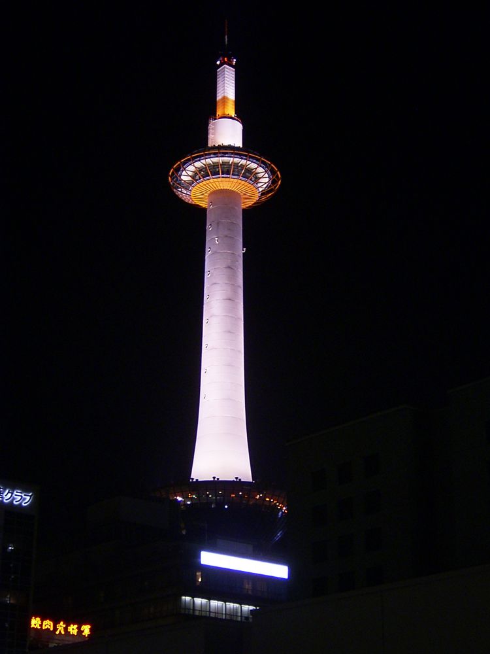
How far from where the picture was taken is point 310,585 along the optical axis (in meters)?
74.3

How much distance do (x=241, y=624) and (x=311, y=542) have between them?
89.2ft

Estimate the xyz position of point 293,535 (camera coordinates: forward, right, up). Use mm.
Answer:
(77375, 3418, -14857)

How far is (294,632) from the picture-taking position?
46.2 m

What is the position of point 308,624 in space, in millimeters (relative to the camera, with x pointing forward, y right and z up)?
(45531, 2668, -12464)

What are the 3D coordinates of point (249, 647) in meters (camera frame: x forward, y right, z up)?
(48.06, 0.22, -14.17)

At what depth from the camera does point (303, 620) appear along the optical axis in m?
45.9

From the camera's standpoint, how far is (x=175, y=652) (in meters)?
49.7

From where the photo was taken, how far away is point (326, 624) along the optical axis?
44.7 m

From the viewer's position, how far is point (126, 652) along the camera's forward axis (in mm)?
53719

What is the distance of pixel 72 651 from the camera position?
56969 mm

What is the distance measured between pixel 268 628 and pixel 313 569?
27.6 m

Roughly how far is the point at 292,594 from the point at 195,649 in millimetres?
27525

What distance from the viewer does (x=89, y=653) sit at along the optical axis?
5625 cm

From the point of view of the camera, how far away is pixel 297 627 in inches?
1815

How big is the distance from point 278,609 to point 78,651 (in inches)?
579
